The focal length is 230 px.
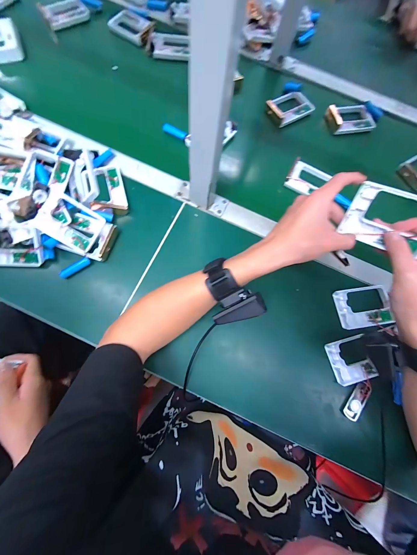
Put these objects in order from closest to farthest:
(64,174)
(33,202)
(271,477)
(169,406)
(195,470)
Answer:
(195,470), (271,477), (33,202), (64,174), (169,406)

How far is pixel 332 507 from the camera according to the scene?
0.885 ft

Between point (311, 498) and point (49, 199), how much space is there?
561 mm

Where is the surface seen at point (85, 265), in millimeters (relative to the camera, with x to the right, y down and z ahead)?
(-210, -21, 389)

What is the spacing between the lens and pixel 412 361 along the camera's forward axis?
288 millimetres

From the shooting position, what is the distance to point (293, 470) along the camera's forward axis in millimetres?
319

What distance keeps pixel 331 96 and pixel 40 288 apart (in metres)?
0.792

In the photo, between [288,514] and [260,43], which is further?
[260,43]

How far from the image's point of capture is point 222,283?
0.274 meters

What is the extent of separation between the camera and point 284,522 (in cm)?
25.6

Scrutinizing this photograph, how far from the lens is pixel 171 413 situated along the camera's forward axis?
1.447ft

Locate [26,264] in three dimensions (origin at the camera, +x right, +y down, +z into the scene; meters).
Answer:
(-0.306, -0.022, 0.384)

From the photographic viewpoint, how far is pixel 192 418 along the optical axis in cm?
32.4

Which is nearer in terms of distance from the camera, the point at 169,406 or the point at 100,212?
the point at 100,212

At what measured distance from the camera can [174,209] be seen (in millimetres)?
440

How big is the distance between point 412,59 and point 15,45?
103.3cm

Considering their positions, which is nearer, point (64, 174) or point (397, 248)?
point (397, 248)

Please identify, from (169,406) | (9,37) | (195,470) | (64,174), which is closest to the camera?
(195,470)

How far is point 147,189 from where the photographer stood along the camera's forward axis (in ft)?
1.443

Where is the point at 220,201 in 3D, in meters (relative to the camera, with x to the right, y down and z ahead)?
(0.023, -0.148, 0.448)

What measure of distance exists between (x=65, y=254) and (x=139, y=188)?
181 millimetres

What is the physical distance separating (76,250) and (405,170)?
0.697 m

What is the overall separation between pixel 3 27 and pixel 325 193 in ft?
2.636
